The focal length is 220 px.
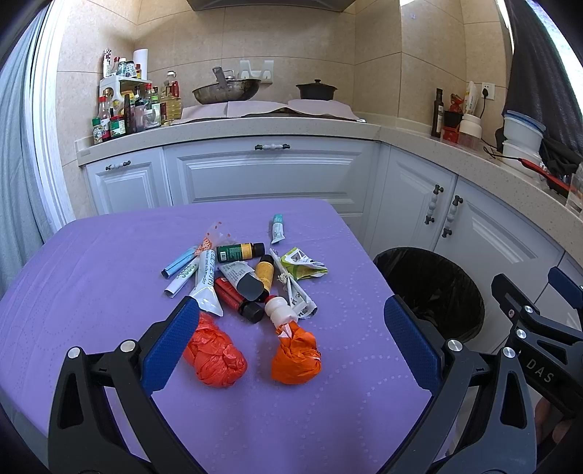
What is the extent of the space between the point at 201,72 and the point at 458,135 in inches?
52.97

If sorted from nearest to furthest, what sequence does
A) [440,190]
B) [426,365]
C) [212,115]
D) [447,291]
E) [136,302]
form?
[426,365] → [136,302] → [447,291] → [440,190] → [212,115]

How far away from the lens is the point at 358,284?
11.08 inches

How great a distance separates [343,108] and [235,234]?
73.7 cm

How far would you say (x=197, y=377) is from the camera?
16.4 centimetres

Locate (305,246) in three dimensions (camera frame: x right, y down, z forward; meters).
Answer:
(0.020, 0.017, 0.354)

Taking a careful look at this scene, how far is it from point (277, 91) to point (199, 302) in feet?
4.030

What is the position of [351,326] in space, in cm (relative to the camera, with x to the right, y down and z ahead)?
(6.3, 9.8, 22.5)

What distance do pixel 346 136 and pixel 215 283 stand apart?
2.243 ft

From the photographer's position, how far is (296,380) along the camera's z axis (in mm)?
157

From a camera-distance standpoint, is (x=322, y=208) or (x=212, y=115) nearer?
(x=322, y=208)

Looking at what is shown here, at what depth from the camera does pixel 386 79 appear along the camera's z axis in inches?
30.79

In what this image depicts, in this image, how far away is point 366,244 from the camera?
3.220 feet

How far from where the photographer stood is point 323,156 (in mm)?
769

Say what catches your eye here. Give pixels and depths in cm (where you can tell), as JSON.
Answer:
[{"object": "wok", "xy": [226, 90], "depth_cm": 73.0}, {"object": "small white shelf", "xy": [123, 83]}, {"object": "black lidded pot", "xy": [316, 90], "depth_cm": 84.9}]

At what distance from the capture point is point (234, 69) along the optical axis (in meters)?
0.962

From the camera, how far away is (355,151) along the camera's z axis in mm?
773

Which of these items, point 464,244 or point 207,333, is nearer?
point 207,333
